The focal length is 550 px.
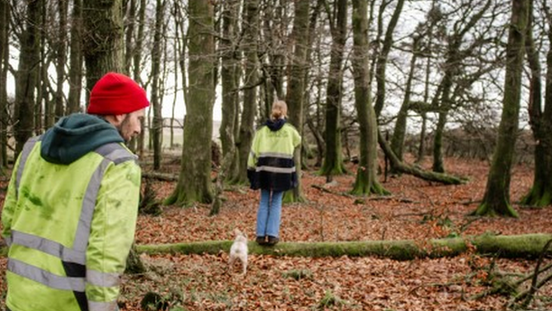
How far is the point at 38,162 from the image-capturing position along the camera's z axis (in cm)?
290

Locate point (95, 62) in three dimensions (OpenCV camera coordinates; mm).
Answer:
(-2070, -1055, 6445)

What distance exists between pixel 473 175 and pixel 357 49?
15.1 metres

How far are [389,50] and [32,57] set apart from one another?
40.2 ft

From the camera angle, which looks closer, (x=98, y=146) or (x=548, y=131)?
(x=98, y=146)

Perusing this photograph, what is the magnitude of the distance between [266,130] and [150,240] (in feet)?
10.7

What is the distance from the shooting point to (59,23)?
585 inches

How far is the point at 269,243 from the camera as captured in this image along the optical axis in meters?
8.58

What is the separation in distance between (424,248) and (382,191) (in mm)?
9110

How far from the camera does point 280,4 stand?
51.7 ft

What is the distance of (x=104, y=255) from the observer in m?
2.64

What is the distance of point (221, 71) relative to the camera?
19.4 meters

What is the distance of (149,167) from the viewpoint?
2581cm

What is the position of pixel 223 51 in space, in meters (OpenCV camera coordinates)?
(-1.15, -2.25, 12.19)

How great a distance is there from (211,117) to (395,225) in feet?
17.5

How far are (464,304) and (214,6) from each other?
9.91 metres

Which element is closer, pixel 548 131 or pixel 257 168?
pixel 257 168

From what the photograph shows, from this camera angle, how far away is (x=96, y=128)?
9.20 feet

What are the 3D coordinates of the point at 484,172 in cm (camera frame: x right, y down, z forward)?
(1096, 88, 2849)

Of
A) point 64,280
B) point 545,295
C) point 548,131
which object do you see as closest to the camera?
point 64,280

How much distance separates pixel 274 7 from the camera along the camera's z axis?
14.7 m

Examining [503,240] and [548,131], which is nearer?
[503,240]

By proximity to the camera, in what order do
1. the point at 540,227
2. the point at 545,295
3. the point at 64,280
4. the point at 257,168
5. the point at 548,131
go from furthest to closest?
the point at 548,131
the point at 540,227
the point at 257,168
the point at 545,295
the point at 64,280
